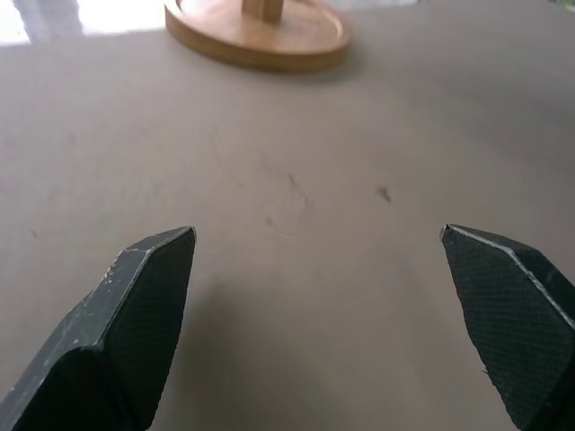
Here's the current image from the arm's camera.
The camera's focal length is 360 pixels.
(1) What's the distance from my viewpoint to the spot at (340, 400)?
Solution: 0.095m
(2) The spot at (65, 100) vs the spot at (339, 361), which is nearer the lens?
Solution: the spot at (339, 361)
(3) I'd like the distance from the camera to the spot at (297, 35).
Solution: 0.241m
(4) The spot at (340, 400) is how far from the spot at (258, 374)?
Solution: 0.023m
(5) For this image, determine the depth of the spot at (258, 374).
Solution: 0.093m
